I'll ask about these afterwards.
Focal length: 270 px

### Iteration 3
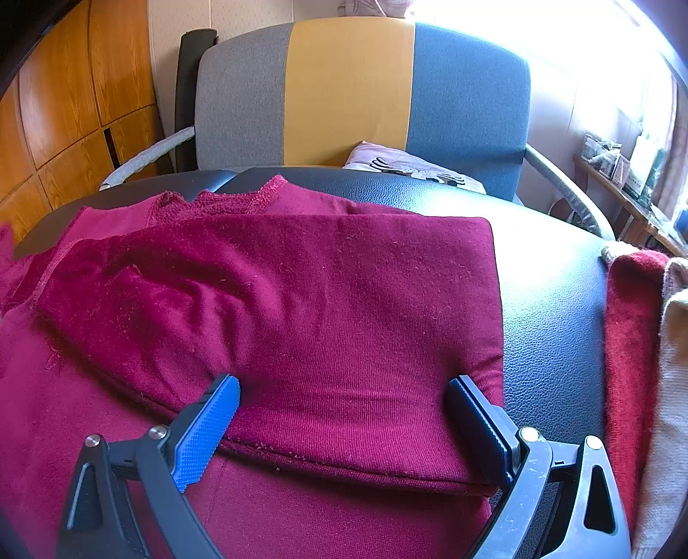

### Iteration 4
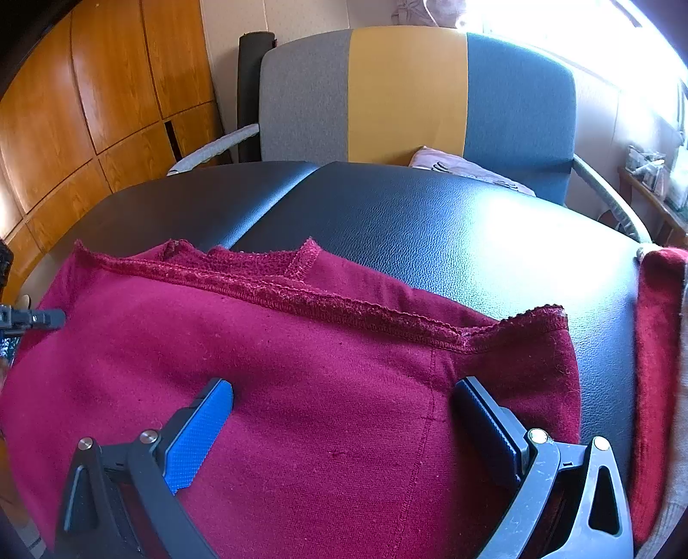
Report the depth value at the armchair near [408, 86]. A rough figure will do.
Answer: 23 inches.
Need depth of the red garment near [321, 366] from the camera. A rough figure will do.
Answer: 5 inches.
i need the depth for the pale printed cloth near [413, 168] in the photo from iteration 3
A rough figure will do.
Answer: 24 inches.
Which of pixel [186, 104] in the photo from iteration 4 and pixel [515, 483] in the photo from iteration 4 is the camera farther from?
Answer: Pixel [186, 104] in the photo from iteration 4.
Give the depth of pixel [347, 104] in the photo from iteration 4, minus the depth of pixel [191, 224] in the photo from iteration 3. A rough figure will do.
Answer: 21 inches.
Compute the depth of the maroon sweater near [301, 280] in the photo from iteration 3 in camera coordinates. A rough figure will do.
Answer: 5 inches.
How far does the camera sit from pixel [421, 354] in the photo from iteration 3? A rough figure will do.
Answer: 4 inches.
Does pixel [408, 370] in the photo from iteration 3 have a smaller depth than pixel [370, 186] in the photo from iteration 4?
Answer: Yes.
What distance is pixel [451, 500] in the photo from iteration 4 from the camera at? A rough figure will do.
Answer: 3 inches.
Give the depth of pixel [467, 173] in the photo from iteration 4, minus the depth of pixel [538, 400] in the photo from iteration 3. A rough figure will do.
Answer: 19 inches.
